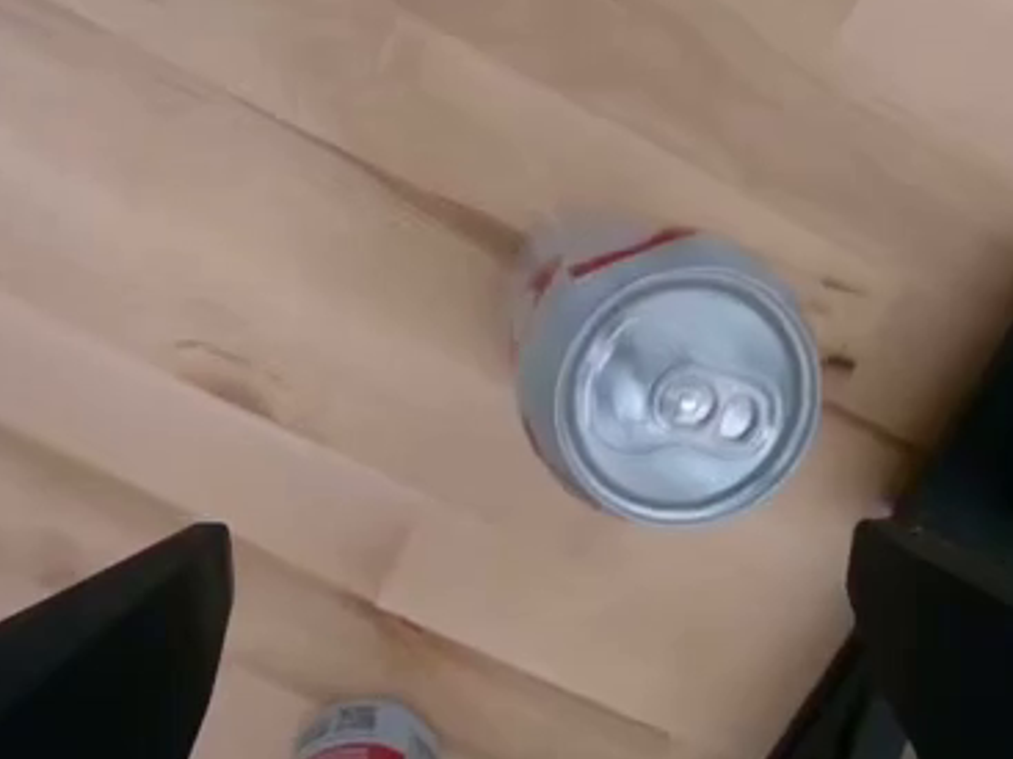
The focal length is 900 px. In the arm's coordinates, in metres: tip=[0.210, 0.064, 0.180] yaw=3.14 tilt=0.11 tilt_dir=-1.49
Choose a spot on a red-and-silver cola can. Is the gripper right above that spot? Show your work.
Red-and-silver cola can: pixel (661, 338)
Spot straight below the gripper: (523, 392)
Error right in the image ≈ 0.026 m
Error up in the image ≈ 0.013 m
Image right, in the arm's axes = (cos(yaw), sin(yaw)) = (cos(3.14), sin(3.14)) = (-1.000, 0.002)
Image up, in the arm's axes = (-sin(yaw), cos(yaw)) = (-0.002, -1.000)
Move = error right × image right + error up × image up = 0.026 × (-1.000, 0.002) + 0.013 × (-0.002, -1.000) = (-0.026, -0.013) m
New position = tip + move = (0.210, 0.064) + (-0.026, -0.013) = (0.184, 0.051) m
Distance to move = √((-0.026)² + (-0.013)²) = 0.029 m
Lined up (within 0.02 m)? 0.029 ≥ 0.02, so no
